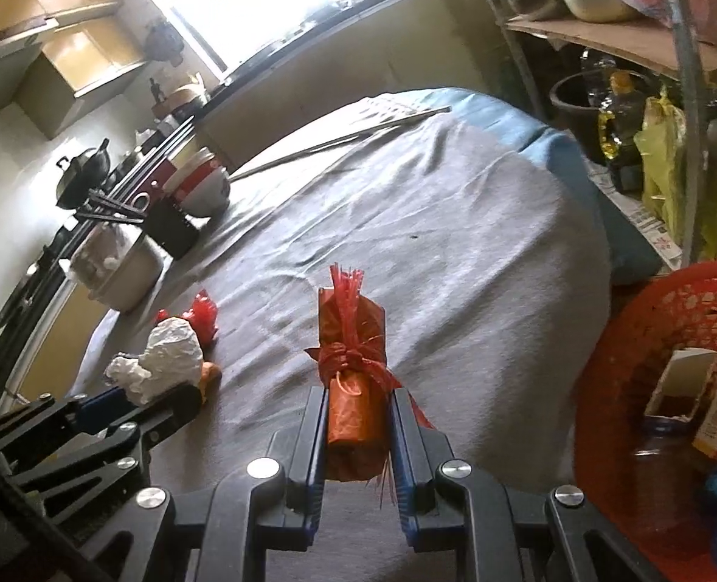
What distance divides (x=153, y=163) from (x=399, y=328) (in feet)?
4.295

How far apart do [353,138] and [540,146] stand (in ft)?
1.074

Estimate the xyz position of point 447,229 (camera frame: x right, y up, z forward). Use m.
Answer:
(0.070, 0.048, 0.284)

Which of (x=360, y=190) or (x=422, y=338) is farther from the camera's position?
(x=360, y=190)

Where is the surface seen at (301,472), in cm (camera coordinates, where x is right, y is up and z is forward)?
(-1.3, -4.0, 7.5)

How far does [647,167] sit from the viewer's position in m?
0.481

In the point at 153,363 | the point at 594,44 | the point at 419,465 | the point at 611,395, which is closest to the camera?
the point at 419,465

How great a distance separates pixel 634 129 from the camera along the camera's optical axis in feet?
1.782

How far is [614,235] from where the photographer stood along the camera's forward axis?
32.5 cm

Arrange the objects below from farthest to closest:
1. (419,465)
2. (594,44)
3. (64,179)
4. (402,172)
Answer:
(64,179) → (594,44) → (402,172) → (419,465)

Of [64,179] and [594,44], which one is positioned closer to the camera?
[594,44]

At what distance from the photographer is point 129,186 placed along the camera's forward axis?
102.9 centimetres

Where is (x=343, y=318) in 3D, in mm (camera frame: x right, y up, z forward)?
(-5, -9, 129)

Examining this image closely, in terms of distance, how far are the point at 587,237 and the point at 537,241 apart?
0.037 metres

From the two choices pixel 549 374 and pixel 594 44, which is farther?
pixel 594 44

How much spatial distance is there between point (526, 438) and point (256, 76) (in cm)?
167.8

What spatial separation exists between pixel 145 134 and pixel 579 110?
1.930 meters

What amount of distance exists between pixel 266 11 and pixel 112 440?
2295mm

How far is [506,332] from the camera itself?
0.194 meters

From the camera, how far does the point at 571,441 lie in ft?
0.589

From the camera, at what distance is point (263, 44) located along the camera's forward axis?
5.873 feet

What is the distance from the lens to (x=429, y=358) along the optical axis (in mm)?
214

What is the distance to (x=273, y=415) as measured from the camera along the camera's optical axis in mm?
257
